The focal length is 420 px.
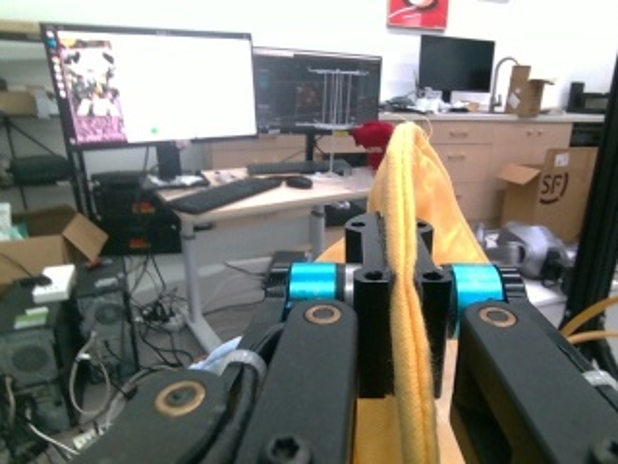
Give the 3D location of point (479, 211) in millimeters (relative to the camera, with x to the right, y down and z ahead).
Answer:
(1233, -146, 2923)

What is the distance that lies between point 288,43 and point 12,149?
70.57 inches

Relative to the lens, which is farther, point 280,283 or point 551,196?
point 551,196

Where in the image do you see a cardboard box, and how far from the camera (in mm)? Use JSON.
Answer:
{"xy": [553, 190], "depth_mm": 2593}

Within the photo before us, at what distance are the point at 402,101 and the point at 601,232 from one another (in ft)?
6.29

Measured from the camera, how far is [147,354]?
64.80 inches

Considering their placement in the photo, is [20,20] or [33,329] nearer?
[33,329]

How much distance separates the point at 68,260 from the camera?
6.910ft

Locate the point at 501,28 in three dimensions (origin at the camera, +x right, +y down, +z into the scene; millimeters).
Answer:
(1535, -1629, 3206)

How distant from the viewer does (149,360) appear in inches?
63.51

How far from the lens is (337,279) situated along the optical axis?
0.285 feet

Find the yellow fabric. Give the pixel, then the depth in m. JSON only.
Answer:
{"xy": [410, 290], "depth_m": 0.083}

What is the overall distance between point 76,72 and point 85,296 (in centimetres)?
69.3

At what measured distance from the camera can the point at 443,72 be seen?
296.8 cm

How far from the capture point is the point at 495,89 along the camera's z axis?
320.6 centimetres

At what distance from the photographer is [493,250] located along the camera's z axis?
88.02 inches

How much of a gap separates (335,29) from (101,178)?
1.78 metres

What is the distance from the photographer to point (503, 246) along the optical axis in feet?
7.18

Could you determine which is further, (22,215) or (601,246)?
(22,215)
